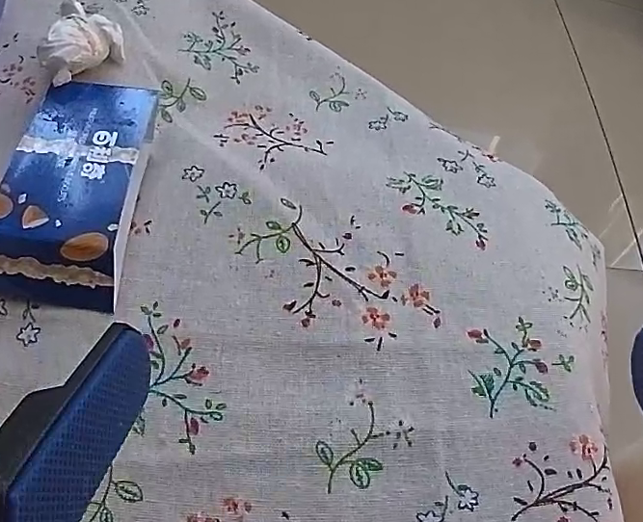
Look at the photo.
Taking the surface at (484, 280) as the reference, the surface at (573, 143) is farther away by 45 cm.
Taking the surface at (334, 274) as the reference, the surface at (253, 124) is farther away by 6 cm.
Seen from the camera, the surface at (469, 259) lies at a depth of 24 cm.
The distance from the surface at (398, 186) to the surface at (469, 259) is 5 cm.
The range from the camera to the surface at (372, 247) is 24 cm.
A straight line from the surface at (573, 143) to the surface at (334, 274) would be 57 cm long.
